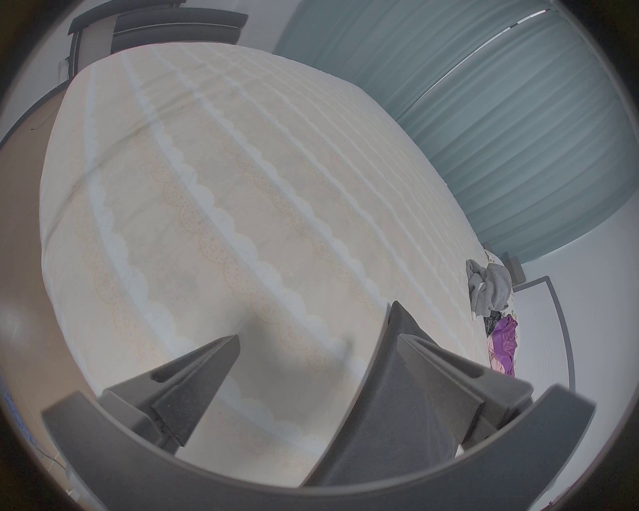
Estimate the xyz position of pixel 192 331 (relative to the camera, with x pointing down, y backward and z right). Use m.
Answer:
(0.048, -0.087, -0.078)

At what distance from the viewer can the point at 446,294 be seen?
0.942ft

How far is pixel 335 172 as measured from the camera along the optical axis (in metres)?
0.23

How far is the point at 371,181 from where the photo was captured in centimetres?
27.7

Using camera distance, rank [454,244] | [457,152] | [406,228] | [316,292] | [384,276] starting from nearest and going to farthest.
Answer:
[316,292], [384,276], [406,228], [454,244], [457,152]

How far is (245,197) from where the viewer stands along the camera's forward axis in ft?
0.47

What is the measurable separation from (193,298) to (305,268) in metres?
0.09

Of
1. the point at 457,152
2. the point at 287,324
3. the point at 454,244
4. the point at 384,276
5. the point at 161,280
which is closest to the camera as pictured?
the point at 161,280

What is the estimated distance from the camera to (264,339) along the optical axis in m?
0.11

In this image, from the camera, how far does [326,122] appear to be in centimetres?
29.0

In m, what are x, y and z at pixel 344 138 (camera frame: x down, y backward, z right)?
(-0.232, -0.300, 0.053)

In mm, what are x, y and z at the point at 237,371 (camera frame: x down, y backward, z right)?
(75, -92, -52)

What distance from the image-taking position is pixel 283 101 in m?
0.25

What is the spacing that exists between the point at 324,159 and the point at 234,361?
0.832 ft

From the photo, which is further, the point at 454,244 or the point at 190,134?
the point at 454,244

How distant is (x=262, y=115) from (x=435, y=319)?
0.41 meters

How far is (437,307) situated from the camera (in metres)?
0.25

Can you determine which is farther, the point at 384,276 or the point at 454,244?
the point at 454,244

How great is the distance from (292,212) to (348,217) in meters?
0.07

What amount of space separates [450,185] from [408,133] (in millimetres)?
541

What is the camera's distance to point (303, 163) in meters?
0.20

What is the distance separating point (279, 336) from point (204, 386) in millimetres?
64

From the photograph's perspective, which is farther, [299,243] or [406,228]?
[406,228]
